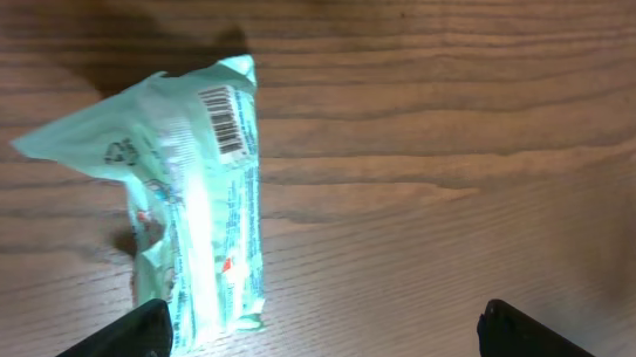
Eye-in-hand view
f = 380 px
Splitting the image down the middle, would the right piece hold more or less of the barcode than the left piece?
Less
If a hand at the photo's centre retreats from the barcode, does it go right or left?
Right
